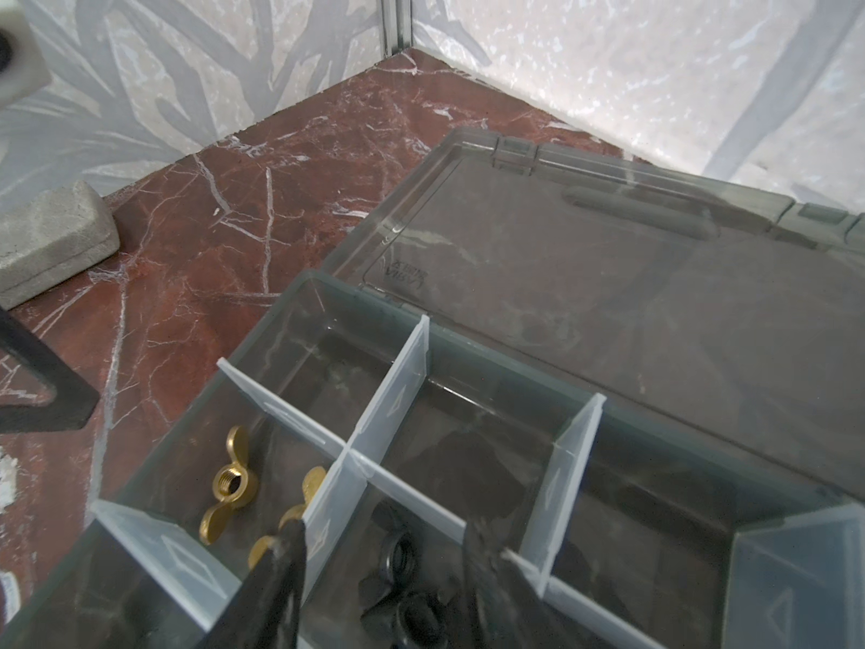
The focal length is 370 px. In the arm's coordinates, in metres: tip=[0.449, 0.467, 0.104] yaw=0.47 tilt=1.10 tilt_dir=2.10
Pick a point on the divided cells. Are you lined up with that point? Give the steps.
Divided cells: at (480, 439)
Spot straight below the gripper: (395, 563)
Gap right in the picture ≈ 0.044 m
Gap up in the picture ≈ 0.052 m
Picture right, in the arm's axes = (cos(yaw), sin(yaw)) = (cos(0.47), sin(0.47)) = (0.892, 0.453)
Picture up, in the arm's axes = (-sin(yaw), cos(yaw)) = (-0.453, 0.892)
Move = gap right × picture right + gap up × picture up = 0.044 × (0.892, 0.453) + 0.052 × (-0.453, 0.892) = (0.016, 0.066) m
Target = tip + move = (0.449, 0.467) + (0.016, 0.066) = (0.465, 0.533) m
Length of the move = √(0.016² + 0.066²) = 0.068 m
Lined up (within 0.02 m)? 0.068 ≥ 0.02, so no
